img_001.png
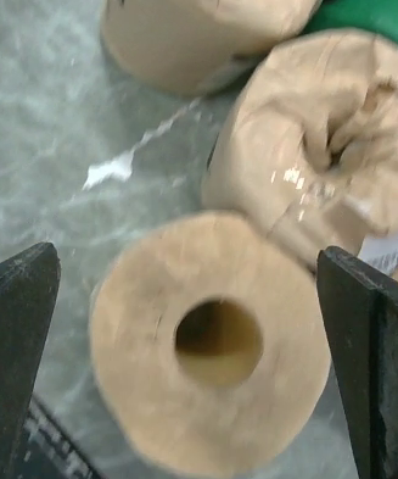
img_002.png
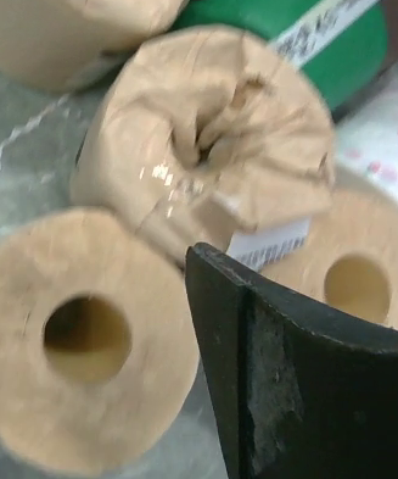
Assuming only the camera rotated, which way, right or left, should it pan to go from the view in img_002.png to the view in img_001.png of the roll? Left.
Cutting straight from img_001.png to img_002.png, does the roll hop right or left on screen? Left.
